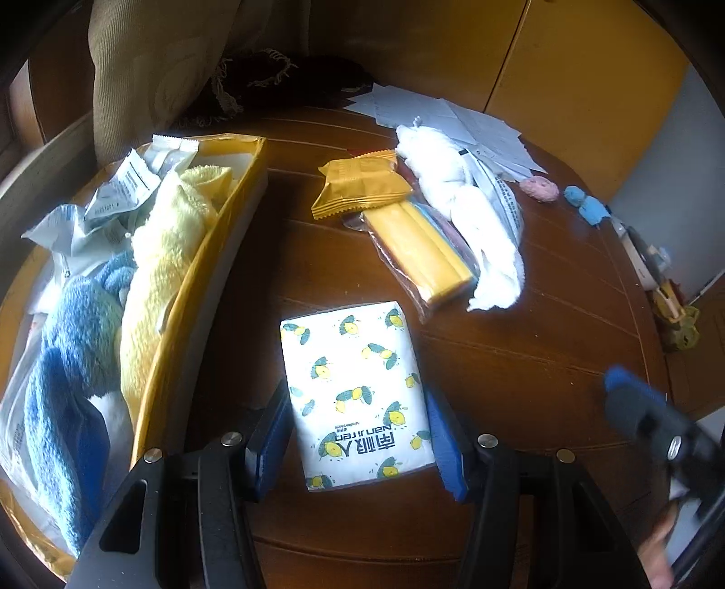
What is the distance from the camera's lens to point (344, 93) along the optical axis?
373mm

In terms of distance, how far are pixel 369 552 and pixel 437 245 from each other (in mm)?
172

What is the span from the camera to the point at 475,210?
147 mm

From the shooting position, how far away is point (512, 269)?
0.414ft

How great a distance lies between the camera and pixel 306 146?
250 mm

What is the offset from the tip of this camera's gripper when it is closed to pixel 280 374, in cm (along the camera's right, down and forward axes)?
(-3.9, -0.4, 0.5)

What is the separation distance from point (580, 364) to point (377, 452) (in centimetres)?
18.9

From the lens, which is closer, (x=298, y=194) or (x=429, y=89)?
(x=298, y=194)

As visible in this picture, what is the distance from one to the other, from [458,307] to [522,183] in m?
0.239

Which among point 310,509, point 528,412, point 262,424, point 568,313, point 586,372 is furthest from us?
point 568,313

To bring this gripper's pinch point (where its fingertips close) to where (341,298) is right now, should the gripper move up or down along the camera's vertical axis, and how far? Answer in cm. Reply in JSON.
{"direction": "up", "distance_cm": 4.3}

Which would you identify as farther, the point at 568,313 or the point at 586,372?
the point at 568,313

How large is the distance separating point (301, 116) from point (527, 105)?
482 millimetres

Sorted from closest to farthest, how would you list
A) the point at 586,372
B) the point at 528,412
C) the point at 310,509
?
1. the point at 310,509
2. the point at 528,412
3. the point at 586,372

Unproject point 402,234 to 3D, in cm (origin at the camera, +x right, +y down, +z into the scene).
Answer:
(2.7, -4.8, 16.6)

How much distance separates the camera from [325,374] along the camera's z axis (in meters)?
0.107

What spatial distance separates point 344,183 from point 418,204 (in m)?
0.051

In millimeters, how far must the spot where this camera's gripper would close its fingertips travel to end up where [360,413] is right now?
30

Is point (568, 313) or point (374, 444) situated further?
point (568, 313)

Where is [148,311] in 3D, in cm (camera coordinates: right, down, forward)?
(-8.3, 0.0, 8.8)

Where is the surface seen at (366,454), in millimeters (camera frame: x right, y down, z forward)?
(3, 53, 95)

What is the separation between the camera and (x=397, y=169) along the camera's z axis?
0.573 ft

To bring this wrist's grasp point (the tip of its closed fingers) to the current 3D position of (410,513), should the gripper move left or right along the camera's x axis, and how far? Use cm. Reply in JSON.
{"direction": "right", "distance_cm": 2.6}

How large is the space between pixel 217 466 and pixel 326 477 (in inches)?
1.74

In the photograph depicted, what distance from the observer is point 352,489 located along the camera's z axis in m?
0.113

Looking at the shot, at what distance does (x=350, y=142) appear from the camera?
0.268 metres

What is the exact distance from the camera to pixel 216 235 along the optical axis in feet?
0.389
